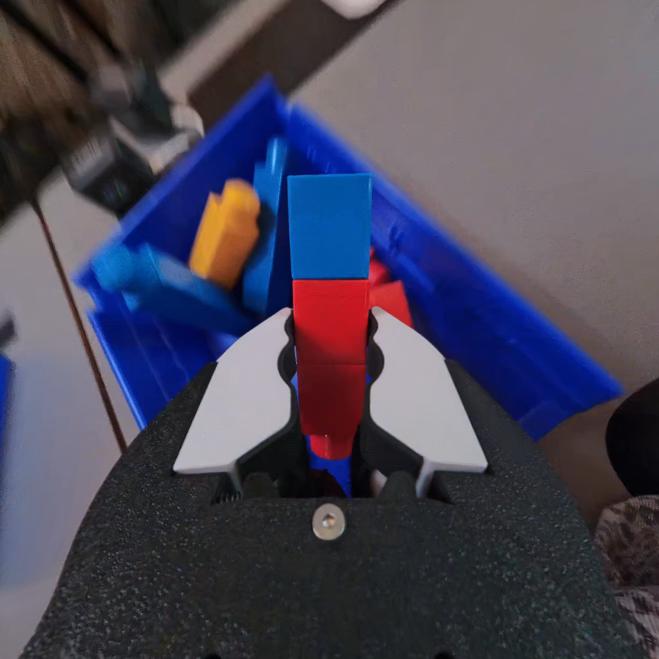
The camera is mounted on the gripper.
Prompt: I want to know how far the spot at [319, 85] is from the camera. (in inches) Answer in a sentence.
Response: The depth is 12.4 inches.

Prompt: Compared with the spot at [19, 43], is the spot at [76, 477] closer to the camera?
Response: yes

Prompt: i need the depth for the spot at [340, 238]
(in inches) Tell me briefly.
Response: Close to 4.2 inches.

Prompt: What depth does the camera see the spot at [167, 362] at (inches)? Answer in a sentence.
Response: I'd say 9.1 inches.

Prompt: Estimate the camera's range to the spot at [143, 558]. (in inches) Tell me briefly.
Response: Looks like 1.8 inches.

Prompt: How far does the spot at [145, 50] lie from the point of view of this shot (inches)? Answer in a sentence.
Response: The spot at [145, 50] sits about 62.5 inches away.

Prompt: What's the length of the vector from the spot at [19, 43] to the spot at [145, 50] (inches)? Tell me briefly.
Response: roughly 54.2 inches

